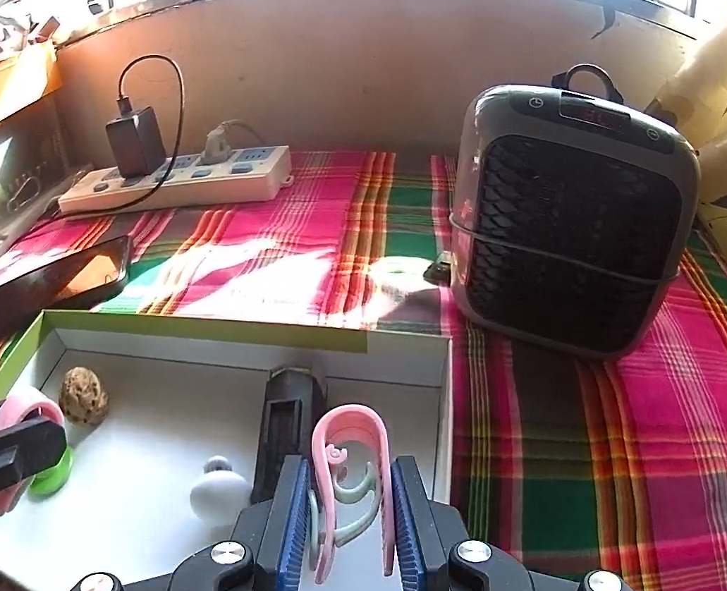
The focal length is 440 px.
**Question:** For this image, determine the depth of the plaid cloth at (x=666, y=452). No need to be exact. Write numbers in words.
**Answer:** Seven inches

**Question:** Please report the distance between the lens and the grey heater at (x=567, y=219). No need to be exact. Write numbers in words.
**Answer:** Seven inches

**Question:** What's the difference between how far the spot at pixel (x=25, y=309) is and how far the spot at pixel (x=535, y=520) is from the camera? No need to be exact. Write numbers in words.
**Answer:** Four inches

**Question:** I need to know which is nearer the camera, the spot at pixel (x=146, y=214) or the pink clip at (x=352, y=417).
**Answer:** The pink clip at (x=352, y=417)

